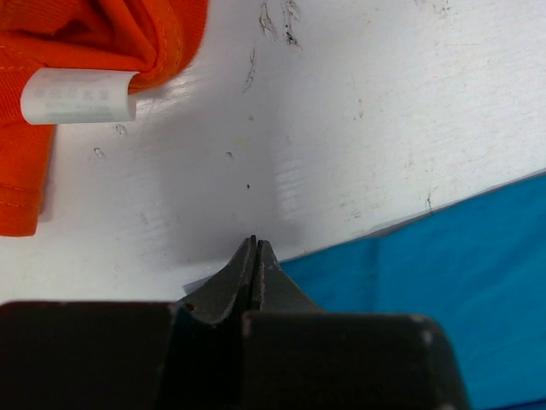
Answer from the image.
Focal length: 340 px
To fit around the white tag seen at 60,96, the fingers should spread 1.4 centimetres.
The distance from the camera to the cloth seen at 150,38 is 9.1 centimetres.
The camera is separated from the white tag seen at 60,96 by 8.2 centimetres.
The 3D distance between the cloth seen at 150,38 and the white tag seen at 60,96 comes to 2.9 centimetres.
